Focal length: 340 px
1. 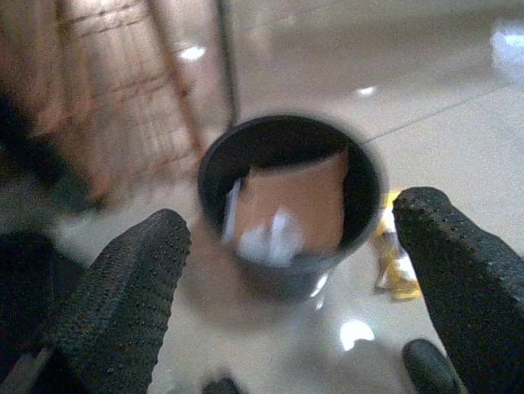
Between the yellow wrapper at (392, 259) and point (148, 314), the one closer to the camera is point (148, 314).
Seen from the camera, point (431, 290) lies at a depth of 8.2 cm.
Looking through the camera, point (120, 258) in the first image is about 7.0 cm away.
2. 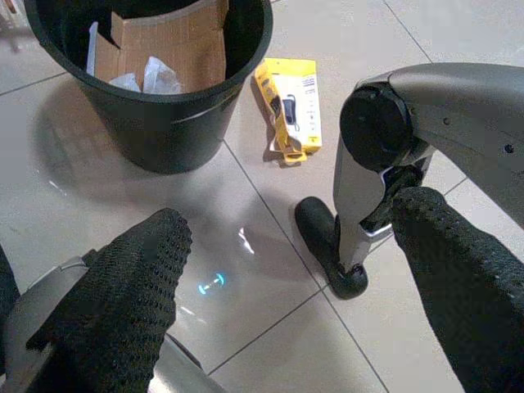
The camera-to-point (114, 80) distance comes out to 44.4 cm.
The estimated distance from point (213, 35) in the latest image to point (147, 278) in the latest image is 46.0 cm.
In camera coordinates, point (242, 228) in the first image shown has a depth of 51.6 cm.
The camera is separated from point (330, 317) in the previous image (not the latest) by 59.8 cm.
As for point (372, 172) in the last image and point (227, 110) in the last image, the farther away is point (227, 110) in the last image.
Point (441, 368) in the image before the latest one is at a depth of 54.4 cm.
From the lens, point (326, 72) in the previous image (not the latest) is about 87.8 cm away.
